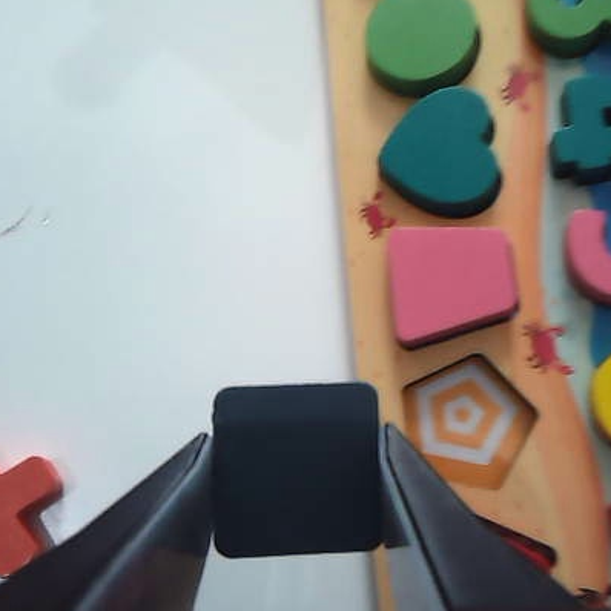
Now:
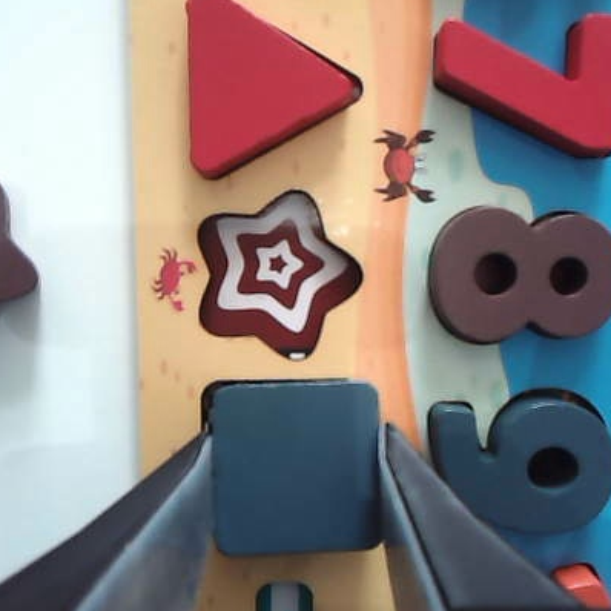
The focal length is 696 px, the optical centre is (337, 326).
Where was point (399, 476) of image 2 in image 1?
on the gripper
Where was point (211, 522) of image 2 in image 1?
on the gripper
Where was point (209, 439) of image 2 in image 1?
on the gripper
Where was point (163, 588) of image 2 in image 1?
on the gripper
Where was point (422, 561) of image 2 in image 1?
on the gripper
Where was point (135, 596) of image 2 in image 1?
on the gripper
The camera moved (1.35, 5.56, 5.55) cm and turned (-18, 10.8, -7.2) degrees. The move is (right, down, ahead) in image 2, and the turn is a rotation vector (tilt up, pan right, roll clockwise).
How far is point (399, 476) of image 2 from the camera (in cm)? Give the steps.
Same point in image 1: it moves with the camera, so can't triangulate
Estimated depth ~ 9.7 cm
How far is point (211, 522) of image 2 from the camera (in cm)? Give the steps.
Same point in image 1: it moves with the camera, so can't triangulate
Estimated depth ~ 10.9 cm
